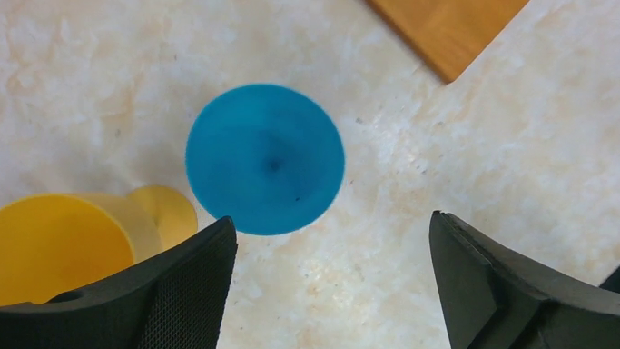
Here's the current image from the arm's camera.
1. In which direction and by how much should the end effector translate sideways to align with the yellow cup at (57,241)?
left: 151mm
2. At what distance from the camera does the yellow cup at (57,241) appear?
209mm
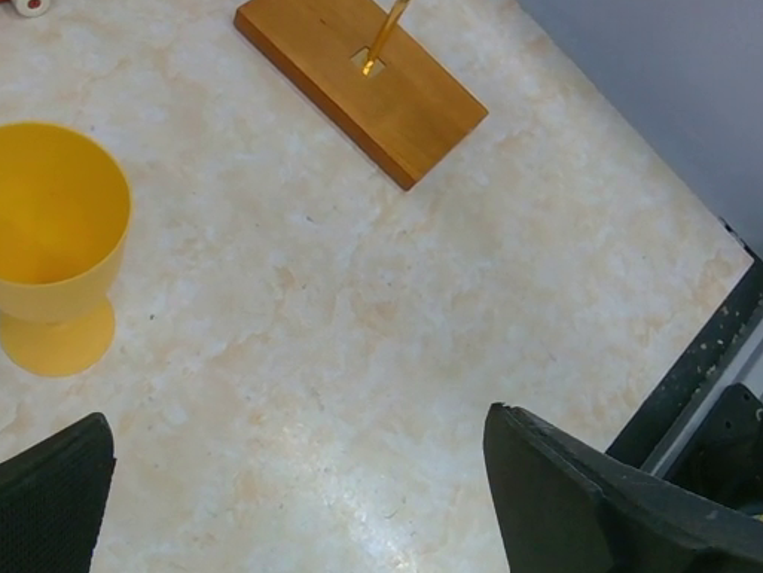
3. In which direction and by how much should the end effector translate sideways to align with the yellow cup?
left: 148mm
4. At what distance from the camera does the yellow cup appear?
342mm
